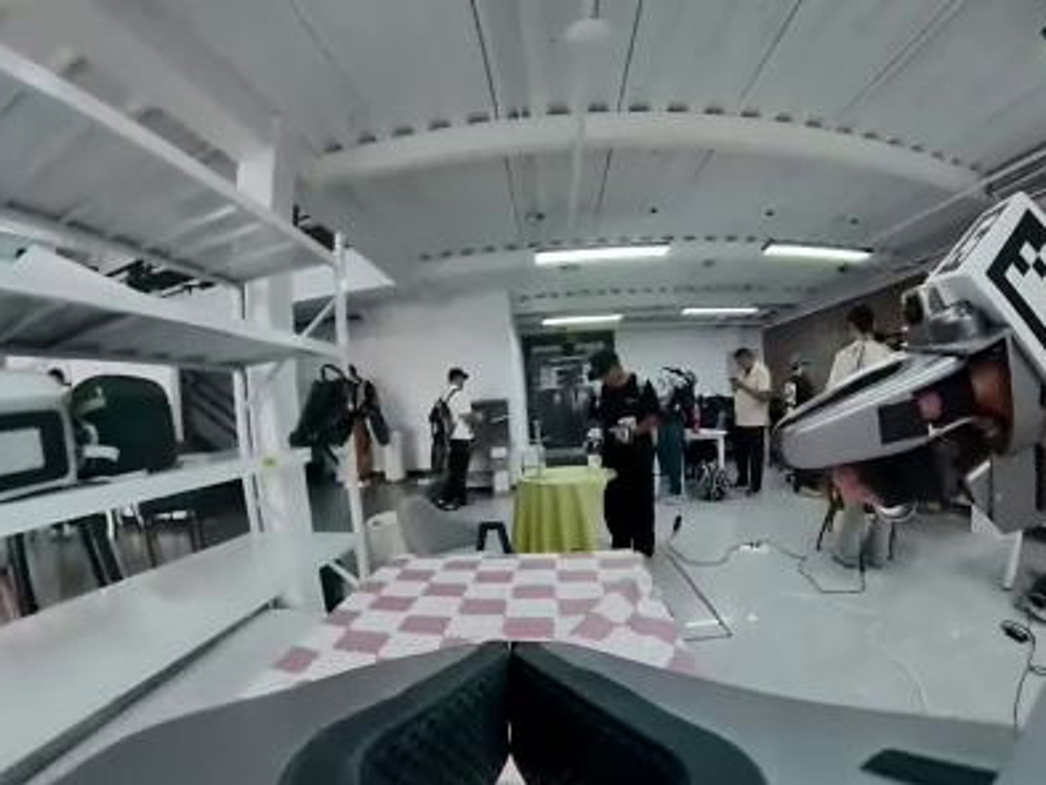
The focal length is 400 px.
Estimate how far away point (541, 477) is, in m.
2.350
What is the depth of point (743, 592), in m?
2.091
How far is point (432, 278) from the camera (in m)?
4.184
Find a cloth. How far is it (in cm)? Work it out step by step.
Pixel: (560, 501)
Endpoints: (515, 509), (597, 509)
Size in the image = 597 - 515 = 82 px
Physical size ≈ 47.5 cm
Depth = focal length * physical size / size in the image = 400 * 47.5 / 82 = 231.7 cm
